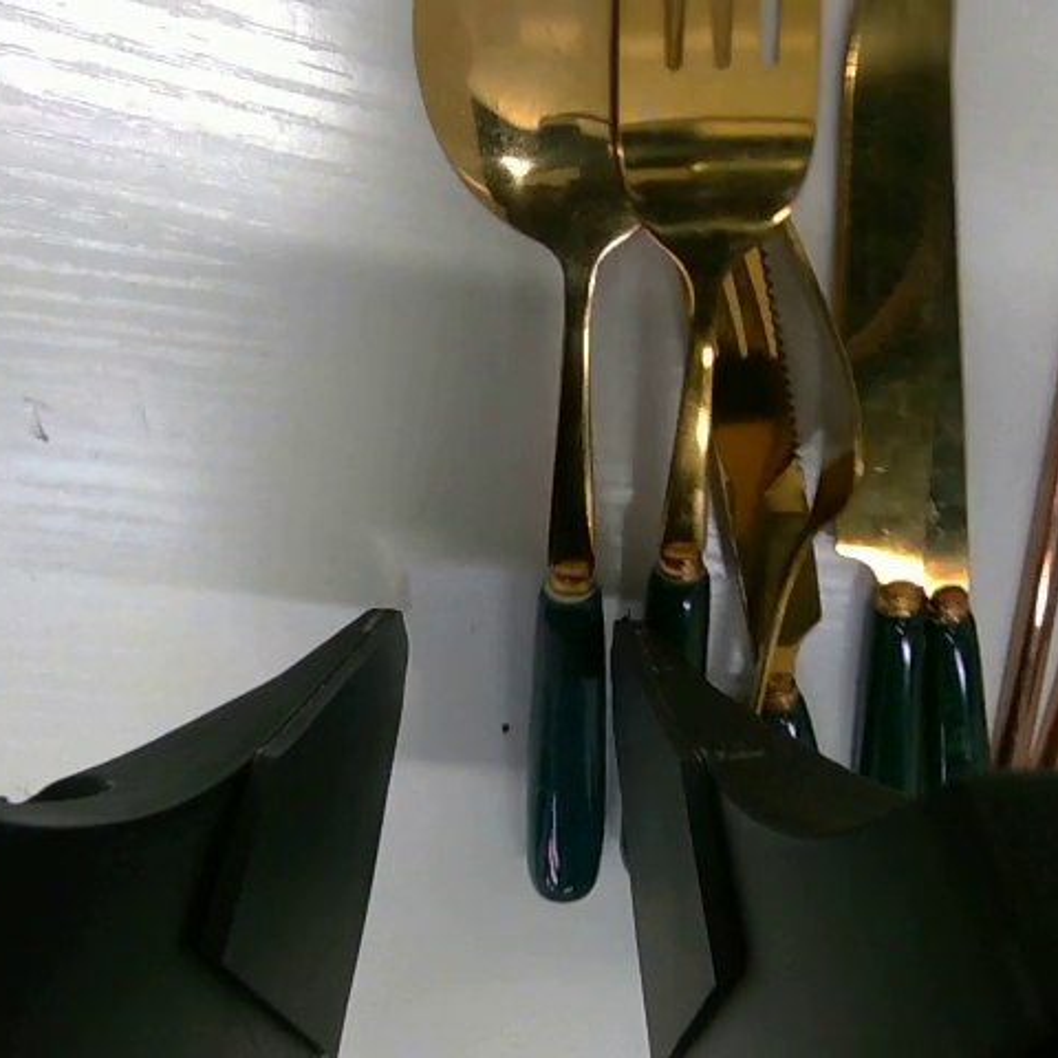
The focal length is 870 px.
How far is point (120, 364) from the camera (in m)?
0.129
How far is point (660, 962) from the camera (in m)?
0.093
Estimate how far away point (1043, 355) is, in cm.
14.3
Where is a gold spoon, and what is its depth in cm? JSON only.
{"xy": [519, 71], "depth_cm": 10.8}
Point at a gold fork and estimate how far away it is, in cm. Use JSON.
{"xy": [715, 122], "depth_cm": 11.0}
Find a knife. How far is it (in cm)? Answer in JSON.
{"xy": [752, 413], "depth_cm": 13.8}
